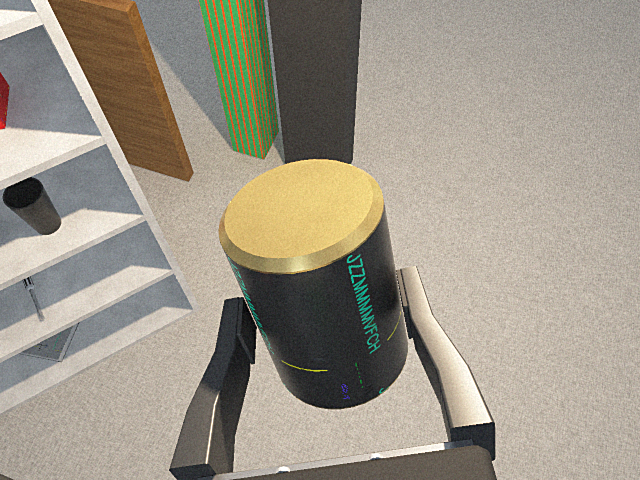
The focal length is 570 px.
Operator: Estimate the distance between the camera and the can located at (319, 279). (Unit: meters)
Robot: About 0.2 m.
Operator: Estimate the distance between the camera and the surface at (304, 235). (Unit: meters)
Robot: About 0.2 m.
Operator: Estimate the distance between the camera and the surface at (92, 325). (Unit: meters)
Robot: About 1.5 m.
Operator: Estimate the distance between the camera and the surface at (360, 359). (Unit: meters)
Robot: About 0.3 m.
